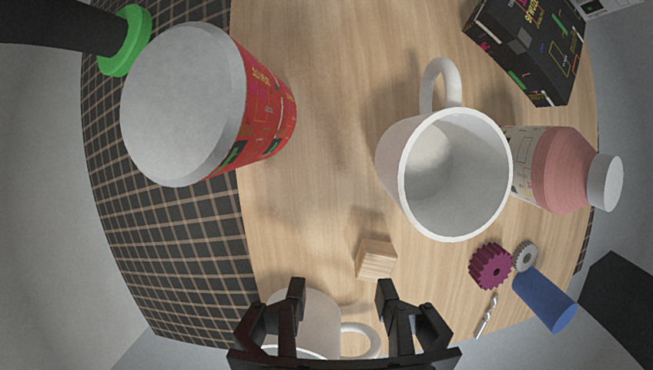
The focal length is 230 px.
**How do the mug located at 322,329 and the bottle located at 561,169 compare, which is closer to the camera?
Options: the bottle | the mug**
the bottle

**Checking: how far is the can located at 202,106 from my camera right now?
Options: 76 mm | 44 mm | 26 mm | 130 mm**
76 mm

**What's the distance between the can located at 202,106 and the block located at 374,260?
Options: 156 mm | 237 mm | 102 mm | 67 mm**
156 mm

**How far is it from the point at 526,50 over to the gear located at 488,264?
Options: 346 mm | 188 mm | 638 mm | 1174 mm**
188 mm

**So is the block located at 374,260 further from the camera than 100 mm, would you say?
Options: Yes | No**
Yes

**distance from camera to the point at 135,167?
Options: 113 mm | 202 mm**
202 mm

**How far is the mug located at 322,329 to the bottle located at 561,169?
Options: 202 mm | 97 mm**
202 mm

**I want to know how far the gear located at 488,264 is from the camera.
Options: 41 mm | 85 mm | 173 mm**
173 mm

